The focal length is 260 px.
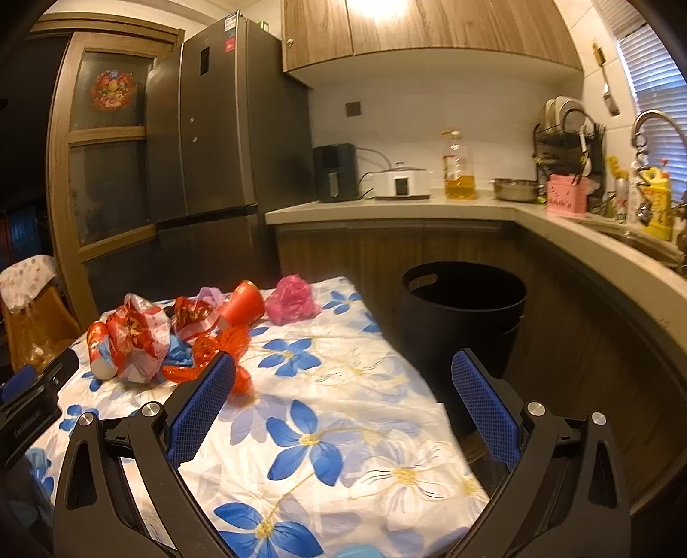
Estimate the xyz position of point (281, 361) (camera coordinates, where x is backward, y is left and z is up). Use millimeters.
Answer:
(-361, 86, -115)

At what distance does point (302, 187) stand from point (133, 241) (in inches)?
39.00

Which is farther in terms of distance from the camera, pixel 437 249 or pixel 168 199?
pixel 168 199

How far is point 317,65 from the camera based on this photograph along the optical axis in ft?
3.195

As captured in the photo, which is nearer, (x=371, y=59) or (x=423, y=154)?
(x=371, y=59)

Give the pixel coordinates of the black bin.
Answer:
[463,309]

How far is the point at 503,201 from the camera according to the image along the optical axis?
106.7 centimetres

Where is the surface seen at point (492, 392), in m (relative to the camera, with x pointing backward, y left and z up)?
(-0.076, -0.053, -0.039)

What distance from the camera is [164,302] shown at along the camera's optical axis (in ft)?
2.034

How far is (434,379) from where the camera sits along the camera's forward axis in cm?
38.2

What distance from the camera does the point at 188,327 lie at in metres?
0.344

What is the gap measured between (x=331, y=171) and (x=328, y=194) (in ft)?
0.375

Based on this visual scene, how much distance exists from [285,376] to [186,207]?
107.4 centimetres

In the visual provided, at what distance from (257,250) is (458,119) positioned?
123.9 cm

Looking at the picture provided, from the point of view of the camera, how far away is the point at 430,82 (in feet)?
3.647

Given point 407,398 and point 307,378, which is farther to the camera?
point 307,378

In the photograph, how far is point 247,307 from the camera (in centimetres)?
43.5

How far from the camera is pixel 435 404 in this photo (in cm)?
27.2
